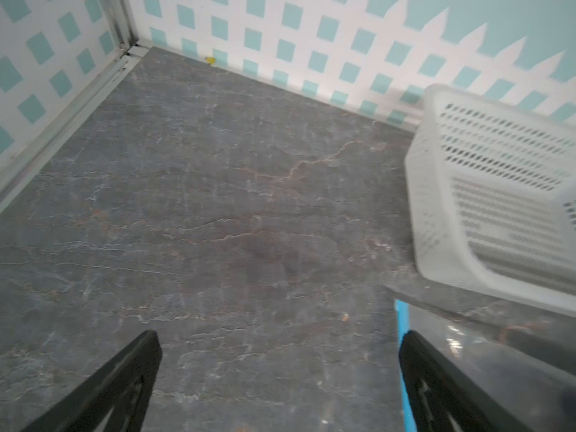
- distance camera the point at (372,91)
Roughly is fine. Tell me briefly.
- About 45 centimetres from the camera.
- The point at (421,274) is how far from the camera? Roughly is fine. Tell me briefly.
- The depth is 32 centimetres.
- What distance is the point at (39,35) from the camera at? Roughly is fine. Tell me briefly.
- About 31 centimetres from the camera.
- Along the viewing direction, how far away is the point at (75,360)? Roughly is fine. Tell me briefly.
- The depth is 21 centimetres.
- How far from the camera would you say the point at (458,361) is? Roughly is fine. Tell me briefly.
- Depth: 28 centimetres.
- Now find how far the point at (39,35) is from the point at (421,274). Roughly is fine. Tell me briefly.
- About 59 centimetres, straight-line.
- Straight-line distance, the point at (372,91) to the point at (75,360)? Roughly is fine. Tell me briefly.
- That's roughly 54 centimetres.
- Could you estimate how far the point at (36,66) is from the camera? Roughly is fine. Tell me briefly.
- 31 centimetres, roughly.
